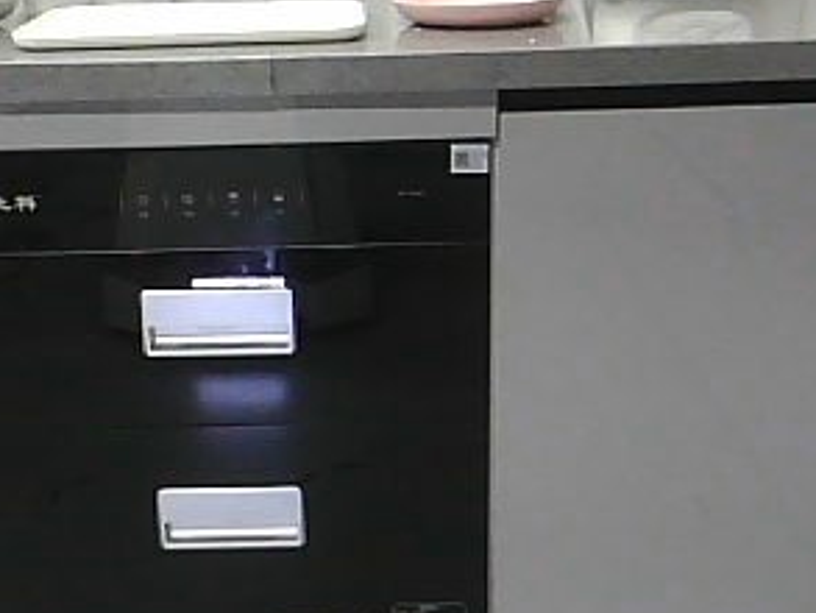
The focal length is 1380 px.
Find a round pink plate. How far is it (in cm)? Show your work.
Pixel: (530, 4)
Edges: (399, 5), (555, 5)
Size in pixels = 555 - 399 = 156 px
Actual size ≈ 17.1 cm
Distance = focal length * actual size / size in pixels = 1380 * 17.1 / 156 = 151.3 cm
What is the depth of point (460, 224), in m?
1.446
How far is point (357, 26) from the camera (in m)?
1.475
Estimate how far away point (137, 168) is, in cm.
142.8
